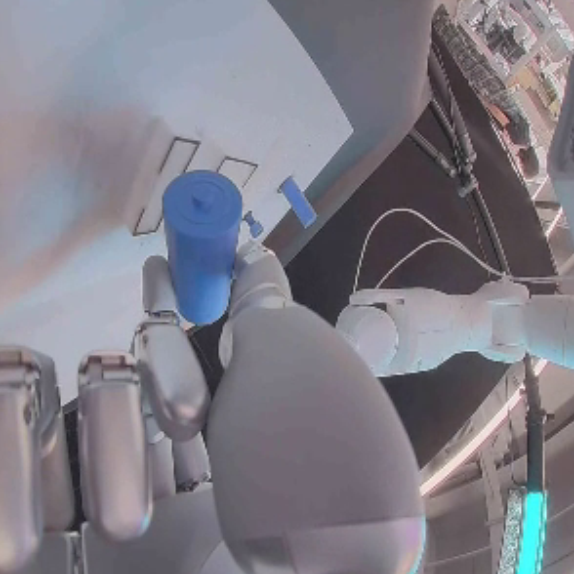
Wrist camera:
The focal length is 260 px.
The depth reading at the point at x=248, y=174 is 16.6 cm.
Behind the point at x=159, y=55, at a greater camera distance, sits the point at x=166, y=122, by 2.8 cm.
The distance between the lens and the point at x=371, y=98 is 28.5 cm.
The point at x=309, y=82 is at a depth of 17.5 cm.
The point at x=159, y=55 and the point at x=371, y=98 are 27.2 cm apart.
